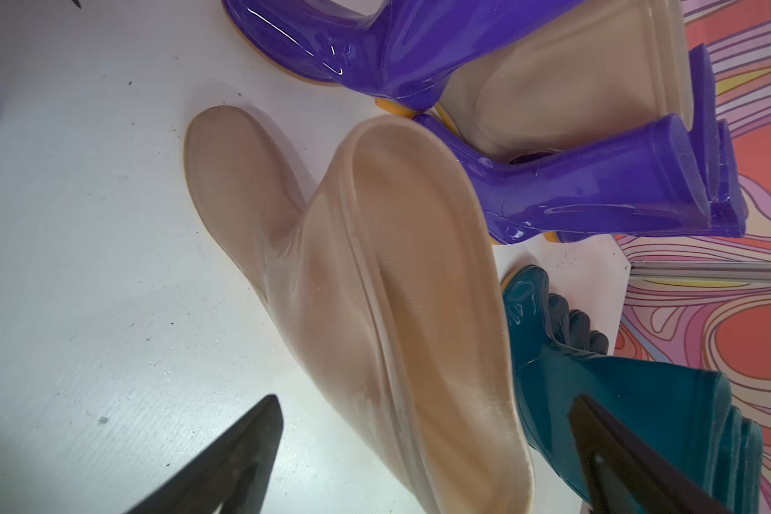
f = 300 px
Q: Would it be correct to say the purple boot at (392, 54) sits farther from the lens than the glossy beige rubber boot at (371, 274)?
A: yes
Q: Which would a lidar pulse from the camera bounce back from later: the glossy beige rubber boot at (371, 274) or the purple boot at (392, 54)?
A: the purple boot
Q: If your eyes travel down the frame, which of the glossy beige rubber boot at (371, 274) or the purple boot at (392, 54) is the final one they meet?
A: the glossy beige rubber boot
